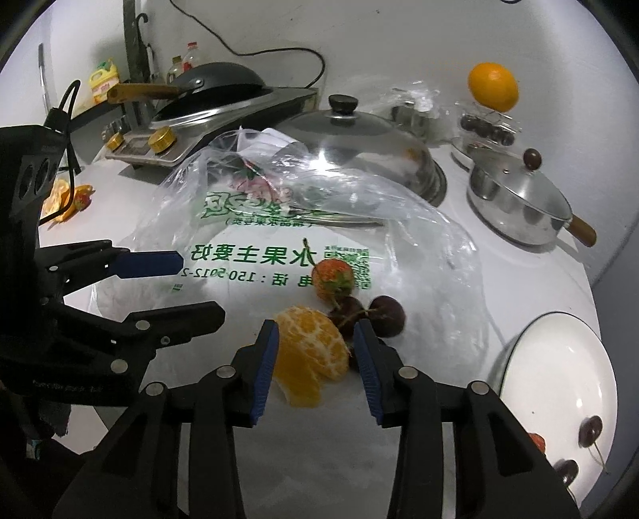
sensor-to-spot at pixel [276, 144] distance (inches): 9
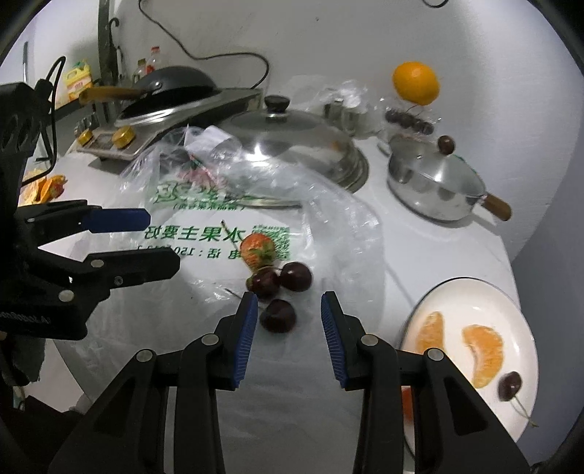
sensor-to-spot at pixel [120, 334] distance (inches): 6
